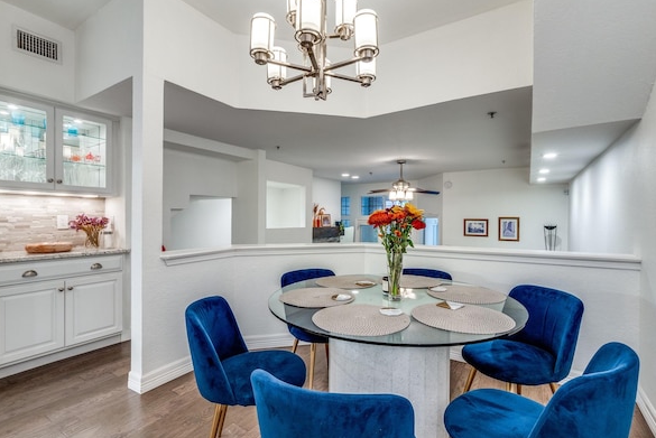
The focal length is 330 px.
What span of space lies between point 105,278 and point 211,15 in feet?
8.33

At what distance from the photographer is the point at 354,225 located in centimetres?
982

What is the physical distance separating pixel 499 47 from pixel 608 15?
964 mm

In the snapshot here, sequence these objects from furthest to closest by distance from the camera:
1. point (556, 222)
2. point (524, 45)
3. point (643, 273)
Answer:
1. point (556, 222)
2. point (524, 45)
3. point (643, 273)

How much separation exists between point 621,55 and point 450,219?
5.71 m

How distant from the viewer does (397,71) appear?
3161 mm

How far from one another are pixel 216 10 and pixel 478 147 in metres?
3.82

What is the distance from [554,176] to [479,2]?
390cm

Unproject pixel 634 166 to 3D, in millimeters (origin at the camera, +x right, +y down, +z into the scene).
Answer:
(2258, -387, 2348)

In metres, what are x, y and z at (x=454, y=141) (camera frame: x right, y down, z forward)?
(1.75, -1.06, 4.48)

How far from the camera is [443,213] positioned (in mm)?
7379

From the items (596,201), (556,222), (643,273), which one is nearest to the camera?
(643,273)

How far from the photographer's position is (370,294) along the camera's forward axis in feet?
6.39

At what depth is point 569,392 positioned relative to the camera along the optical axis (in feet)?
2.91

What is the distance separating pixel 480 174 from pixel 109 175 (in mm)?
6640

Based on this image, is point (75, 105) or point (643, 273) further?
point (75, 105)

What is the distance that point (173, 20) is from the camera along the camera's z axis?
8.47 ft

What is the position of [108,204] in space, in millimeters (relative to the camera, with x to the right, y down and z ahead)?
(-2305, -151, 3513)

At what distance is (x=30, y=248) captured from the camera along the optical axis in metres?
2.75

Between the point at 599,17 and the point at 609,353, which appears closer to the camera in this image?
the point at 609,353

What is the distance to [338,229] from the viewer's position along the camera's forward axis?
841 cm

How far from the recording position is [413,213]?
5.77 ft

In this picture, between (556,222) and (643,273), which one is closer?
(643,273)
